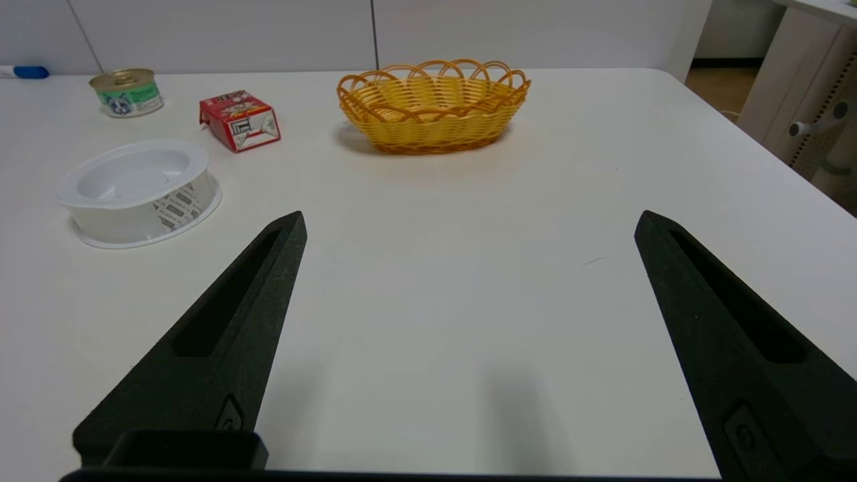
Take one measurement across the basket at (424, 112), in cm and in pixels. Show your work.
Real size: about 16.4 cm
Opposite edges: (343, 111), (523, 102)
Size in the image = sqrt((523 - 343)^2 + (111 - 102)^2) = 180 px
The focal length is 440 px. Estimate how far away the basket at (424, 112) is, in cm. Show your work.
Distance = focal length * real size / size in the image = 440 * 16.4 / 180 = 40.1 cm
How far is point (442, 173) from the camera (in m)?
0.383
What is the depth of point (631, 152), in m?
0.409
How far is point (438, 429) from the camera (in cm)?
20.4
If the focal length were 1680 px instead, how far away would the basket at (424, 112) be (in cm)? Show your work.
Distance = focal length * real size / size in the image = 1680 * 16.4 / 180 = 153.1 cm
